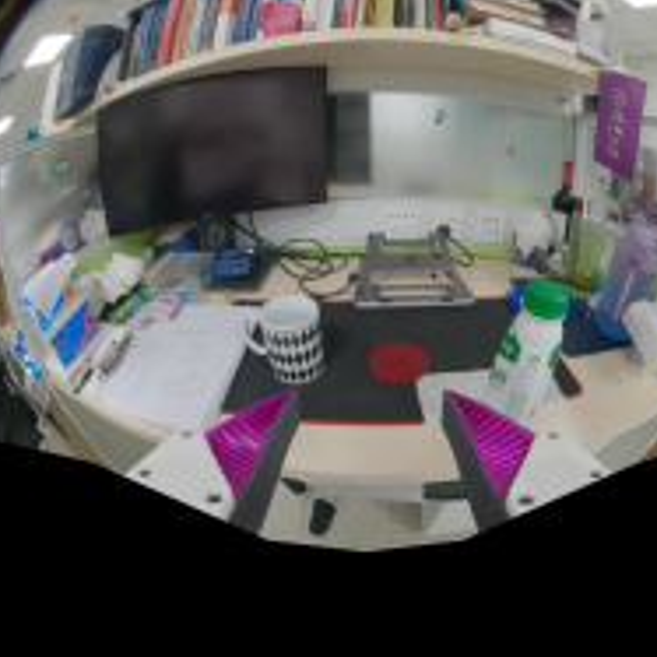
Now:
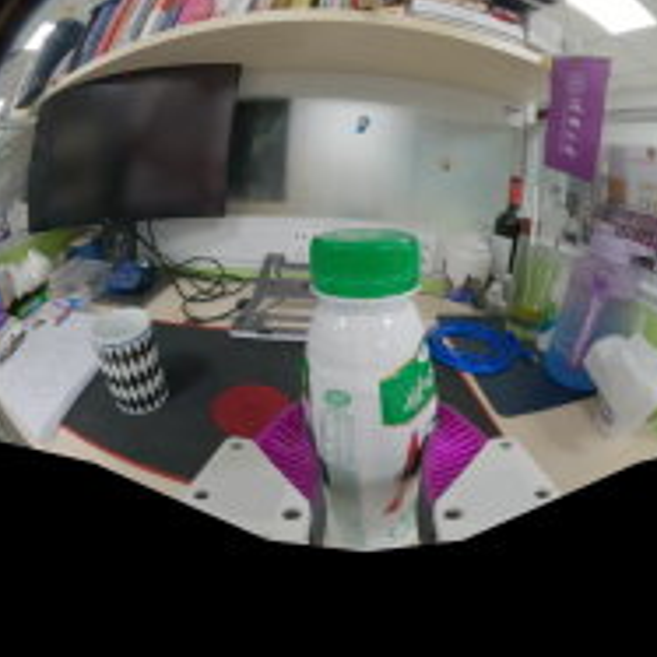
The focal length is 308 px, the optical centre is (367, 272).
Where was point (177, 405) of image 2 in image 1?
[337, 369]
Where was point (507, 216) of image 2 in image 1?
[562, 194]
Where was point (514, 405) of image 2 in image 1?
[575, 348]
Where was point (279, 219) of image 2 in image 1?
[373, 202]
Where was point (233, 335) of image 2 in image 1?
[360, 306]
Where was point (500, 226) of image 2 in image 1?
[557, 203]
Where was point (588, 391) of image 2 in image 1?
[625, 341]
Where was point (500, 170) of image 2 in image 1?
[554, 152]
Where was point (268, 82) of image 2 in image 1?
[350, 79]
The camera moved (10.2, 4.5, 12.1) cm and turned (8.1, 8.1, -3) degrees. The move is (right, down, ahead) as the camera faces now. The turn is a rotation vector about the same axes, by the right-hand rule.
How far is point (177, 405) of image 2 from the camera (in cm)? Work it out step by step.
In image 1: (337, 369)
Lens distortion: too large to triangulate
Depth by eye ≈ 26.7 cm
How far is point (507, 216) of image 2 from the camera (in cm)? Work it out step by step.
In image 1: (562, 194)
Lens distortion: too large to triangulate
Depth by eye ≈ 61.8 cm
